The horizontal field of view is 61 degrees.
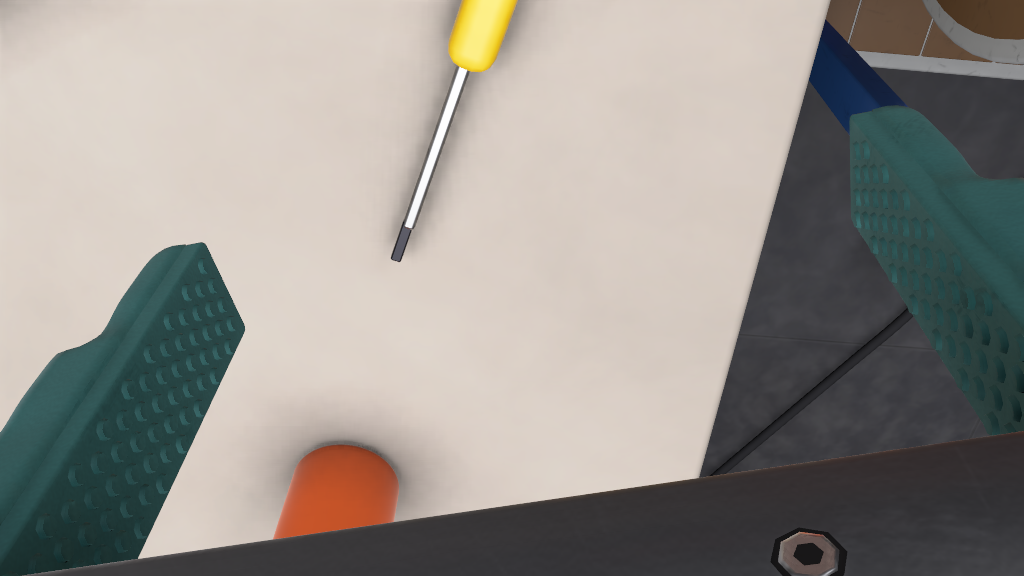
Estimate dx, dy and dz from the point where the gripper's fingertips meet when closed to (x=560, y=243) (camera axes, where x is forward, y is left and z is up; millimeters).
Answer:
(256, -21, 11)

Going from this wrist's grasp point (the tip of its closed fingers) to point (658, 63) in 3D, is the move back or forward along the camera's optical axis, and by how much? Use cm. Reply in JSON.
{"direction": "forward", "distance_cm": 20.8}

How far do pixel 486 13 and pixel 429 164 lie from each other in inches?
2.82

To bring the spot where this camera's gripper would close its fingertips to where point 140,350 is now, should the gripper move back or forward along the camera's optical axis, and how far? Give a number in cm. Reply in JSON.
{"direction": "back", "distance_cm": 2.4}

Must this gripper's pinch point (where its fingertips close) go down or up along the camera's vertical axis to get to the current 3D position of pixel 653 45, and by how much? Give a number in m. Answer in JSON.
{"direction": "up", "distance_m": 0.089}

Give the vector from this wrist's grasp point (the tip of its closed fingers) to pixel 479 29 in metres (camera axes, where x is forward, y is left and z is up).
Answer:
(0.180, 0.014, 0.089)

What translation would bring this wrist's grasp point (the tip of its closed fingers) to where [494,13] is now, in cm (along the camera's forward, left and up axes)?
(17.7, 0.9, 9.4)

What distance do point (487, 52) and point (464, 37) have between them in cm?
1.1

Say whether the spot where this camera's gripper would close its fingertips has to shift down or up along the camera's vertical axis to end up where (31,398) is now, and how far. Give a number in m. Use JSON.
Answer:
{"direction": "down", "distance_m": 0.026}

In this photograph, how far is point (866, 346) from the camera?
141.6 cm

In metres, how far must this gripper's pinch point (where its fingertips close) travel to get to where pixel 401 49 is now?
0.230

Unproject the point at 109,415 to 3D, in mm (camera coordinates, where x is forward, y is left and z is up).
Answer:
(119, 55, -17)

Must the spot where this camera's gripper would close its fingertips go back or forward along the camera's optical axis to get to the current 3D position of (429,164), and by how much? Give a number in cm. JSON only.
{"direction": "forward", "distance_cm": 22.0}

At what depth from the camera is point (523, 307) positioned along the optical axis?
1.407 ft

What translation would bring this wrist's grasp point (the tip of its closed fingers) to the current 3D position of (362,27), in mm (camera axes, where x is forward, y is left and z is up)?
(202, 63, 96)

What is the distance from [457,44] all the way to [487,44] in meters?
0.012

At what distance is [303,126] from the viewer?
1.242 feet

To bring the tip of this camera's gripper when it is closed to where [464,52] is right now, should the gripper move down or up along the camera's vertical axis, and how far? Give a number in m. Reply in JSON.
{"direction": "up", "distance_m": 0.081}

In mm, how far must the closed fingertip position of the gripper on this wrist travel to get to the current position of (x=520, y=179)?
241

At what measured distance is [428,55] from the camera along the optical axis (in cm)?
36.0
